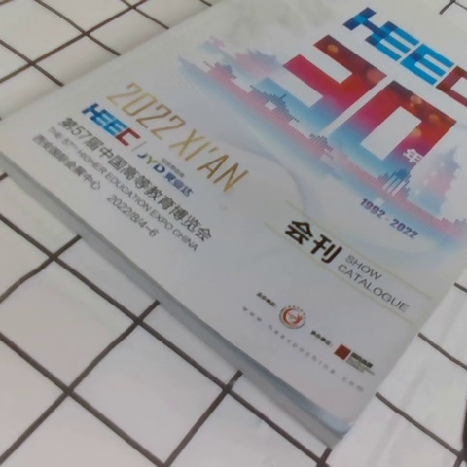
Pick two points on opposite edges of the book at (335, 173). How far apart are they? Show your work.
True span ≈ 20.9 cm
Edges: (166, 33), (459, 276)
Span in pixels = √((459 − 166)² + (276 − 33)²) = 381 px
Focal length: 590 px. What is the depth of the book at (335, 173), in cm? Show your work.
Distance from the camera = focal length × true span ÷ span in pixels = 590 × 20.9 ÷ 381 = 32.4 cm
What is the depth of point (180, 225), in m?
0.272
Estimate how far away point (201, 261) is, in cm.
26.5
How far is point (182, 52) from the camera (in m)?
0.332
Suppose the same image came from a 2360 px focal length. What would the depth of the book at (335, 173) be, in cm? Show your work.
Distance from the camera = focal length × true span ÷ span in pixels = 2360 × 20.9 ÷ 381 = 129.5 cm
